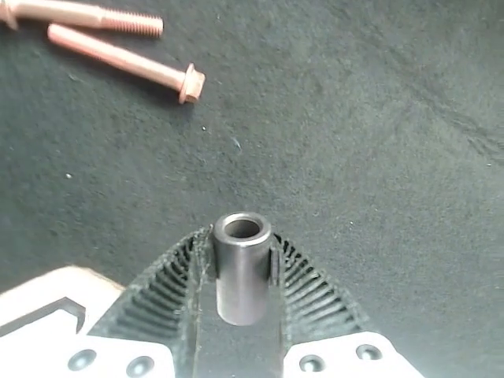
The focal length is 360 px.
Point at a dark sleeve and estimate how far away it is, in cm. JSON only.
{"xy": [239, 276], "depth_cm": 11.9}
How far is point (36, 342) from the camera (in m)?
0.182
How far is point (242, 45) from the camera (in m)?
0.208
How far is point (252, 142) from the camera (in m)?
0.212
